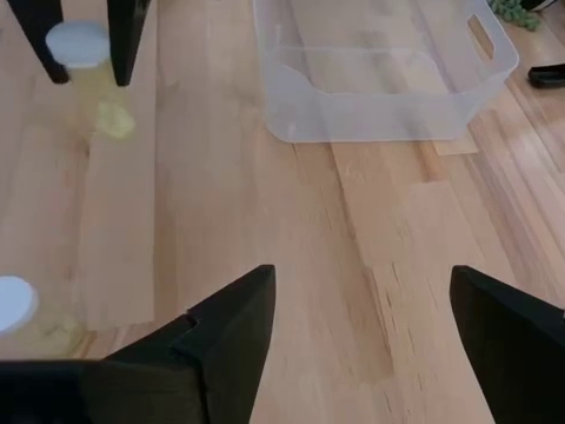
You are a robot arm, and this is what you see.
Input: How far do the fingertips need to slide left or right to match up with the white cap at (x=0, y=305)? [centimeters] Count right as positive.
Output: -15.7
Input: Please estimate how far the white cap at (x=0, y=305) lies ahead of the gripper tips along its pointing axis. [centimeters]
Output: 4.6
